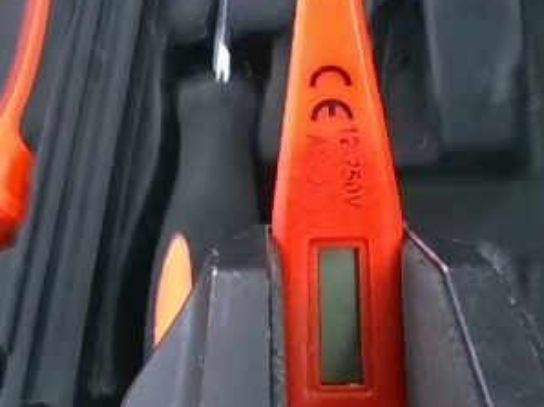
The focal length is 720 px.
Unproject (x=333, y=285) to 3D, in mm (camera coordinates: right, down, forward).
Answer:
(7, 10, 89)

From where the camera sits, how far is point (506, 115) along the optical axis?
0.483 ft

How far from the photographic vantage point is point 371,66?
9.7 cm

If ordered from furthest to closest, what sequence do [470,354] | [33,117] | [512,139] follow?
1. [33,117]
2. [512,139]
3. [470,354]

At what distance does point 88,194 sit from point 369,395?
0.310 ft

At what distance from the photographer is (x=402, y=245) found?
0.296 ft

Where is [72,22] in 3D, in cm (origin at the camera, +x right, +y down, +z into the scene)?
(-4.9, -4.5, 17.9)

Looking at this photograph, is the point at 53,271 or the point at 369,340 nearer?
the point at 369,340

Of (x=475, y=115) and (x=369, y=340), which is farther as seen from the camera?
(x=475, y=115)

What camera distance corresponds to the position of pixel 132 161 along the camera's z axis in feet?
0.547

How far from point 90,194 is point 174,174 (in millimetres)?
19

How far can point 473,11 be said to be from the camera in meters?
0.154

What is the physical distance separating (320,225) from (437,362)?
0.080 feet

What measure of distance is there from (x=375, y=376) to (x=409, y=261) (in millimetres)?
14

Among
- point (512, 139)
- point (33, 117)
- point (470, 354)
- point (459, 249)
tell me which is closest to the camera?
point (470, 354)

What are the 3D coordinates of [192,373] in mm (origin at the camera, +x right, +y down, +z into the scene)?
(-7, 16, 67)

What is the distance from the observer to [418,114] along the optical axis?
6.19 inches

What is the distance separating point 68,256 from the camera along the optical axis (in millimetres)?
157

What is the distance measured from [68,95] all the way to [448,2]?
90mm

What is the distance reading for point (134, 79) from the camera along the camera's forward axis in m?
0.173

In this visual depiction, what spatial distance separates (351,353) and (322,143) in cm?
2.7

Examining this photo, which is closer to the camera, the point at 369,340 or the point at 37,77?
the point at 369,340

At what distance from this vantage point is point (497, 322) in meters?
0.070
